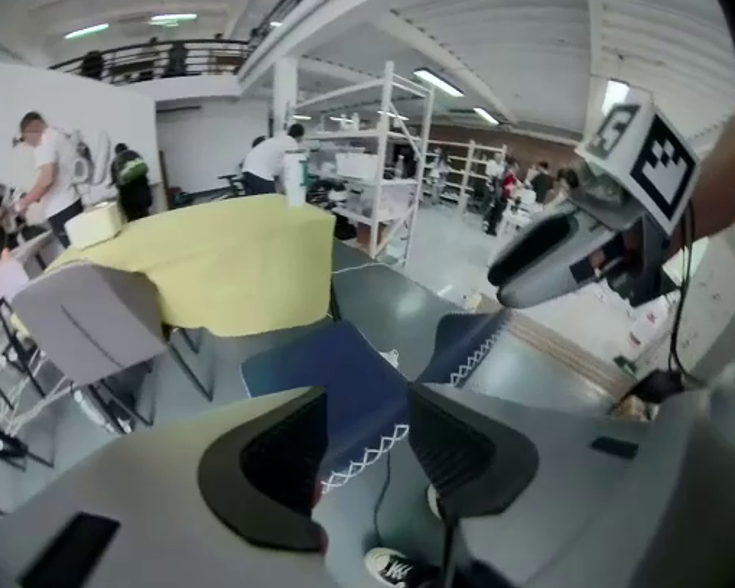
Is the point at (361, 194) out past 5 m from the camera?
no
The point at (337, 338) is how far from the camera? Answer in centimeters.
Depth: 67.2 cm.
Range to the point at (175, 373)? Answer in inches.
37.3 in.
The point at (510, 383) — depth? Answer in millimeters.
Roughly 1040 mm from the viewpoint.
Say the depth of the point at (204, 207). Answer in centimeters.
It's roughly 82.8 cm from the lens.
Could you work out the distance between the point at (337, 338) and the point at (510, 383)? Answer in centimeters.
Estimated: 101.3 cm.
